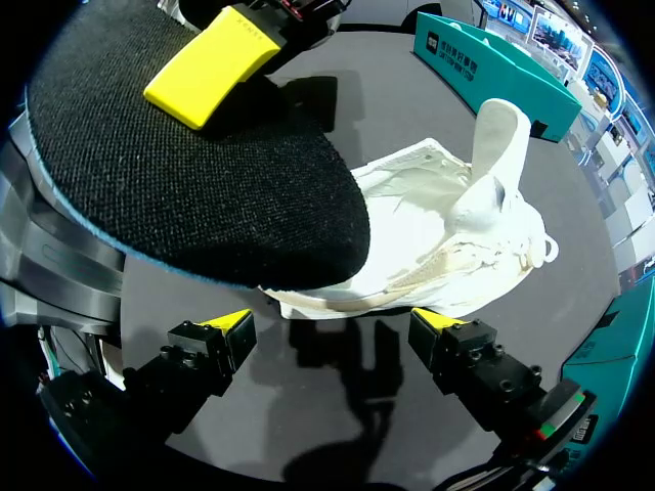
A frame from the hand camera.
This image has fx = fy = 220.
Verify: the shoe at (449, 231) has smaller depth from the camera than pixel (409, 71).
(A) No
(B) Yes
(B)
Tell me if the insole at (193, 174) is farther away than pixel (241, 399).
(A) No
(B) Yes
(A)
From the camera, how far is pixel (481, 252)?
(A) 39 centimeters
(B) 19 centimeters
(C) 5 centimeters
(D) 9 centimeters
(D)
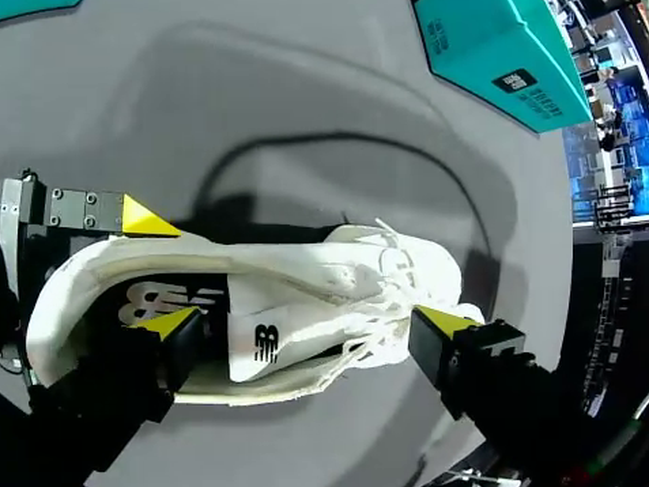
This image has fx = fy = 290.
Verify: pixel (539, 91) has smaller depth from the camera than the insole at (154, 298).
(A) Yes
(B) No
(B)
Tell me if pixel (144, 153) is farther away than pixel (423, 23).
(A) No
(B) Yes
(A)
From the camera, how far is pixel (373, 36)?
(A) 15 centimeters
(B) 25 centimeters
(B)
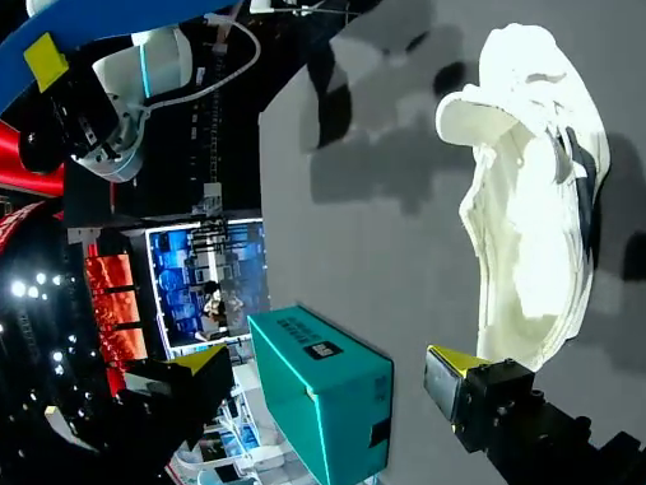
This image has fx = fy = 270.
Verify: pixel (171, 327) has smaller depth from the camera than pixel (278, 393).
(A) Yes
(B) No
(B)
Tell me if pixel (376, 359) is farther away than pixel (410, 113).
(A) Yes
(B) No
(A)
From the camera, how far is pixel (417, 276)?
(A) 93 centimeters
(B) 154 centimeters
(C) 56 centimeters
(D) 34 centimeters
(D)
